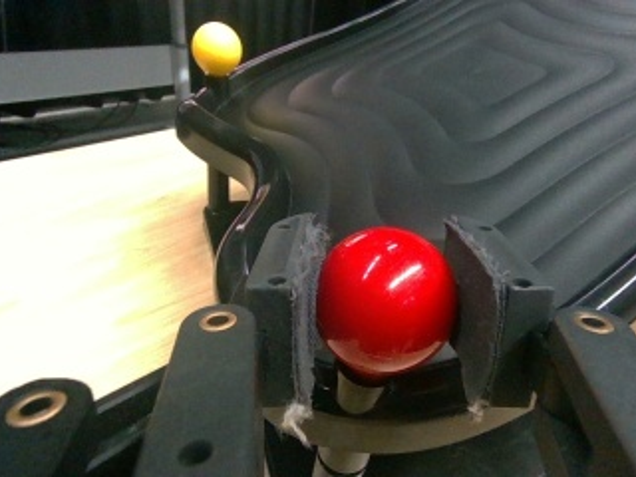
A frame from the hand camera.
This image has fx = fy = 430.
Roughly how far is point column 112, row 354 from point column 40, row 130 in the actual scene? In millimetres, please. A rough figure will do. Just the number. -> 1909
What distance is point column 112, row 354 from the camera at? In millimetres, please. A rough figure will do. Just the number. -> 243
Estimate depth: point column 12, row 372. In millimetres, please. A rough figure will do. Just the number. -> 228
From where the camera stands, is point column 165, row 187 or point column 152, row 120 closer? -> point column 165, row 187
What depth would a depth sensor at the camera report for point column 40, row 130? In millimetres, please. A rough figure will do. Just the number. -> 1788
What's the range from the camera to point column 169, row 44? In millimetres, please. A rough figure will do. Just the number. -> 1716
